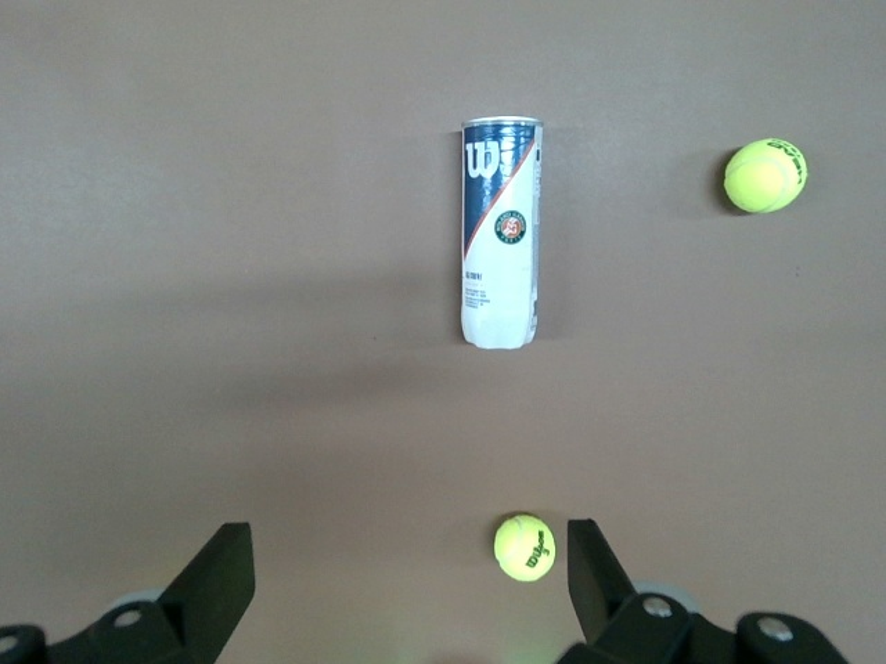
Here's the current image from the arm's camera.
Holding the camera still, in which sideways direction must the ball at (x=767, y=172) be moved to be centred in the image?
(A) right
(B) left
(B) left
Getting the can at (x=500, y=145) to the ball at (x=767, y=172) means moving it which way on screen, right or left?
(A) right
(B) left
(A) right
From what you can see, is the can at (x=500, y=145) too wide to fit between fingers opened to 6 inches?
(A) Yes
(B) No
(B) No
